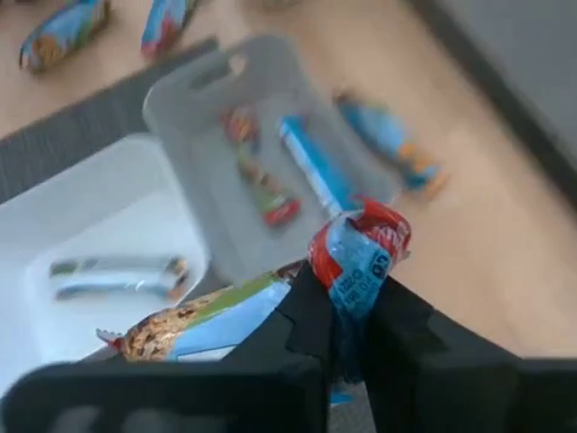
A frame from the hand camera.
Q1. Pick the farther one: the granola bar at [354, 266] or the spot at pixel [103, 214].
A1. The spot at pixel [103, 214]

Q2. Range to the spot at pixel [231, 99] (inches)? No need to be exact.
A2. 15 inches

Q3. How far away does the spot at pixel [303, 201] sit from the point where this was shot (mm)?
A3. 359 millimeters

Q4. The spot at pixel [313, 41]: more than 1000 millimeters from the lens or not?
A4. No

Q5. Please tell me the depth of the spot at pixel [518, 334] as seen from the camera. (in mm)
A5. 305 millimeters

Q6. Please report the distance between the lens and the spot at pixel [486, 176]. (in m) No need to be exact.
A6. 0.35 meters

